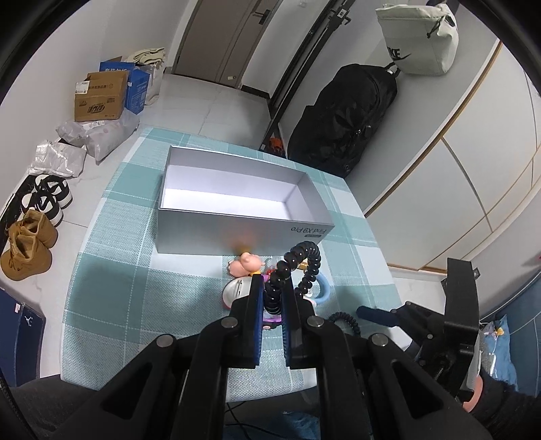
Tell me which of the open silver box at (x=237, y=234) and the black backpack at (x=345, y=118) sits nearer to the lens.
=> the open silver box
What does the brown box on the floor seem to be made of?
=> It seems to be made of cardboard.
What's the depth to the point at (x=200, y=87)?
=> 166.4 centimeters
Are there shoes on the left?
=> Yes, there are
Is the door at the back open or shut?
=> Shut
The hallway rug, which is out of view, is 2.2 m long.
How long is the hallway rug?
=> 2.2 m
